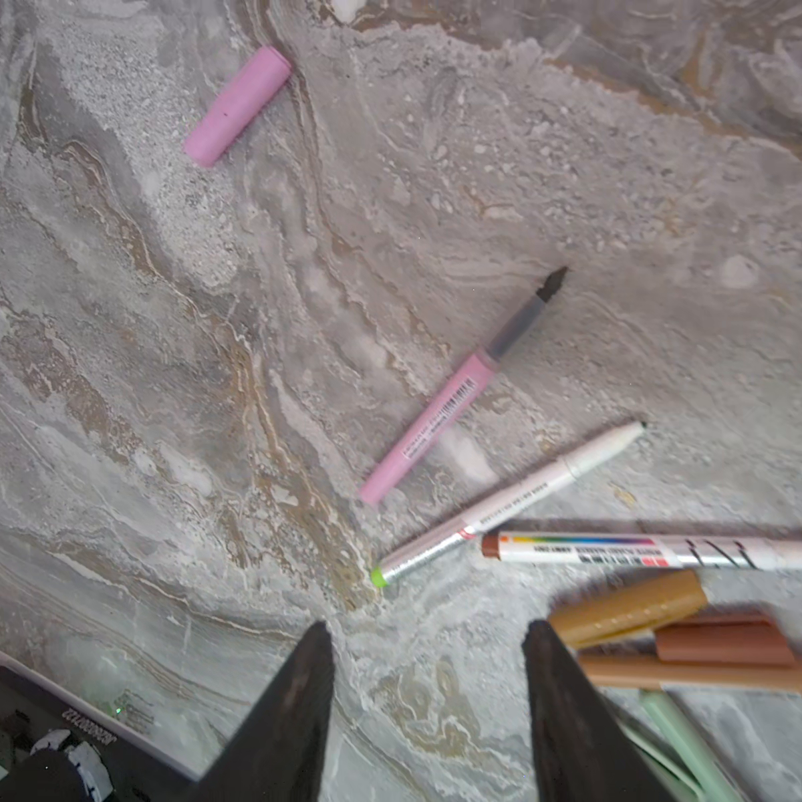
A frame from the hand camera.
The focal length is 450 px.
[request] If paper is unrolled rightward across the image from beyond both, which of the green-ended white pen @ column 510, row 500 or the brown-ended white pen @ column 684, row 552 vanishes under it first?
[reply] The green-ended white pen.
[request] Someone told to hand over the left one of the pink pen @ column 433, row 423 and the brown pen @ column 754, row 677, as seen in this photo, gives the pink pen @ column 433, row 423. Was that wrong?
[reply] No.
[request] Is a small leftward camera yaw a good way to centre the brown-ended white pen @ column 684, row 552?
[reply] No.
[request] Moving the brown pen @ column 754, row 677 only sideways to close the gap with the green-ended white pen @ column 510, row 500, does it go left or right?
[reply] Left.
